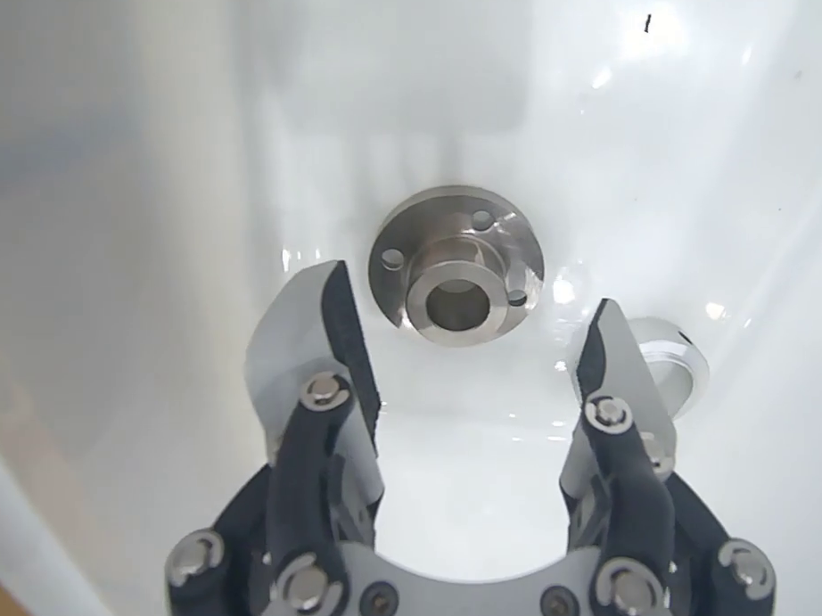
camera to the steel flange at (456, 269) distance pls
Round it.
5 in
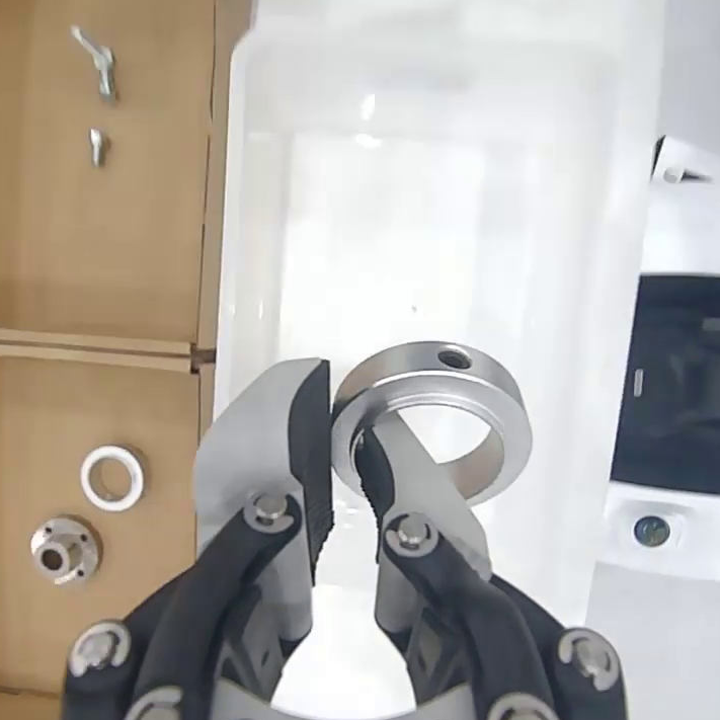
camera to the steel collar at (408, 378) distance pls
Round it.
5 in
